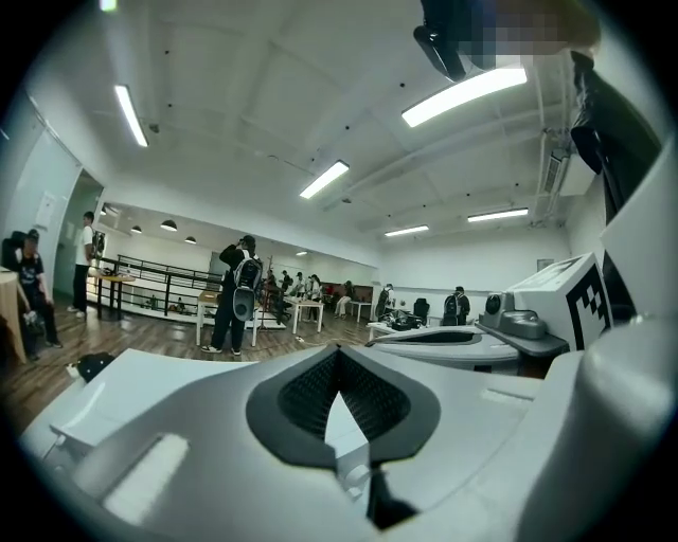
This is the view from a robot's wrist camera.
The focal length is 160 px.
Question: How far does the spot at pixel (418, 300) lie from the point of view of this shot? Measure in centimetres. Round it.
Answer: 453 centimetres

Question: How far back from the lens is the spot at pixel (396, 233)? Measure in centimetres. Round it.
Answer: 409 centimetres

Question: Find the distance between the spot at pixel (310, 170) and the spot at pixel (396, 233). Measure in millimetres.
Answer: 2638 millimetres

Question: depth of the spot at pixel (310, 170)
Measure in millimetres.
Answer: 3047 millimetres

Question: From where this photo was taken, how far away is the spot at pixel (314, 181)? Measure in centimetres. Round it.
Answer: 230 centimetres

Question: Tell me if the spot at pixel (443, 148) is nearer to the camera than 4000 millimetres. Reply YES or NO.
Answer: YES

